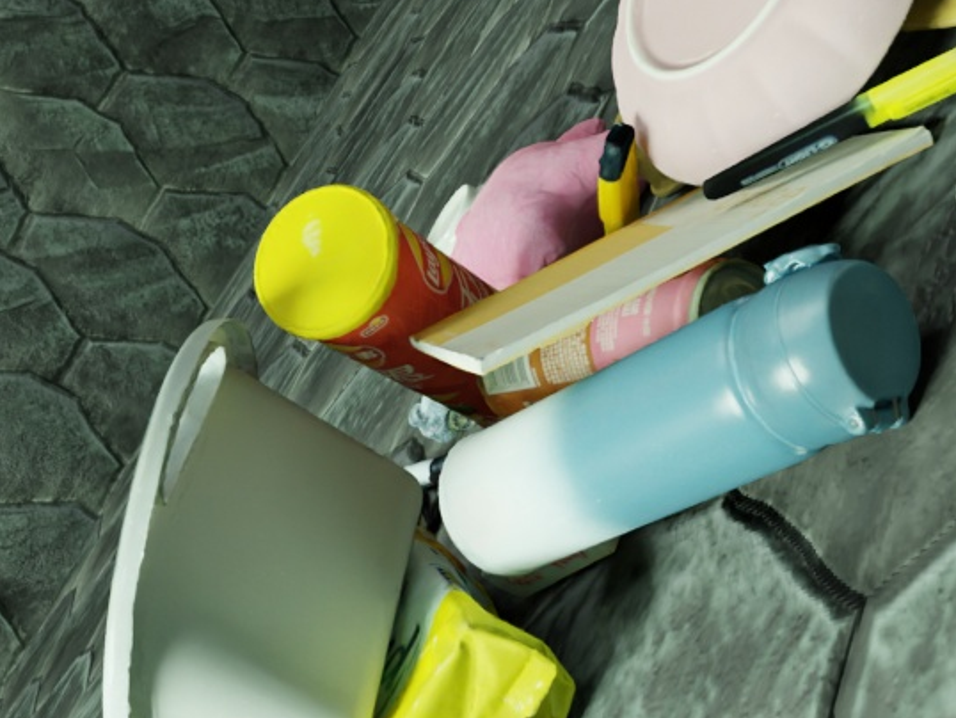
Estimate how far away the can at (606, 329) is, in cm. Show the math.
Edge pixels: (485, 400), (756, 265)
Real size across the view ≈ 13.1 cm
Size in the image = √((756 − 485)² + (400 − 265)²) = 303 px
Focal length ≈ 1630 px
Depth = focal length × real size / size in the image = 1630 × 13.1 / 303 = 70.5 cm
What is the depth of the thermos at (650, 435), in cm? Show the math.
Edge pixels: (438, 514), (916, 317)
Real size across the view ≈ 19.6 cm
Size in the image = √((916 − 438)² + (514 − 317)²) = 517 px
Depth = focal length × real size / size in the image = 1630 × 19.6 / 517 = 61.8 cm
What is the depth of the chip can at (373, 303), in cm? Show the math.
Edge pixels: (252, 272), (480, 381)
Real size across the view ≈ 12.6 cm
Size in the image = √((480 − 252)² + (381 − 272)²) = 253 px
Depth = focal length × real size / size in the image = 1630 × 12.6 / 253 = 81.2 cm
